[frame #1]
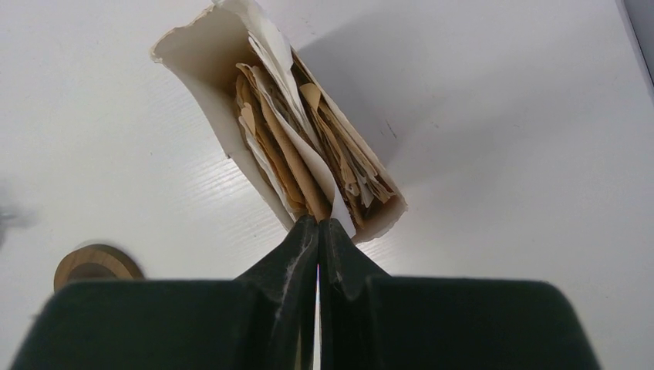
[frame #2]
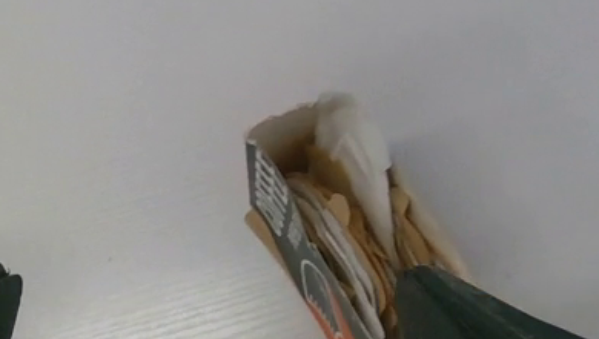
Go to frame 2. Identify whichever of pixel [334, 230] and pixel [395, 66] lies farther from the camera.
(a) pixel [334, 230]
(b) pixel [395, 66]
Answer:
(b) pixel [395, 66]
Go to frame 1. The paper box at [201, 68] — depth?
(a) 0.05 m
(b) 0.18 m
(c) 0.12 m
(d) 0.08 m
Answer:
(b) 0.18 m
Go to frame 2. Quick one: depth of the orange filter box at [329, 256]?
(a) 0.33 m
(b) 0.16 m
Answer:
(a) 0.33 m
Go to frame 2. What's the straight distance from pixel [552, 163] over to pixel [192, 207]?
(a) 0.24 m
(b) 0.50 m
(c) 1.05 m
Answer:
(a) 0.24 m
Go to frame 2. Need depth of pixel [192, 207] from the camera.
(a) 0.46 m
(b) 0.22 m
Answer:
(a) 0.46 m
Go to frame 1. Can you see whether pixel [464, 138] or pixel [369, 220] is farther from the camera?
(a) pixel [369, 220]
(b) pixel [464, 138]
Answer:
(b) pixel [464, 138]
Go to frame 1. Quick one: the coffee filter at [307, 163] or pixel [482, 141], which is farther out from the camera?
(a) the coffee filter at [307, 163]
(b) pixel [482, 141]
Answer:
(b) pixel [482, 141]
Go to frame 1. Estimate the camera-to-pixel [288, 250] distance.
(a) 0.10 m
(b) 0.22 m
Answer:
(a) 0.10 m
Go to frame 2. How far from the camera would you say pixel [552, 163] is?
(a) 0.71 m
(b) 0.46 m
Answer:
(b) 0.46 m
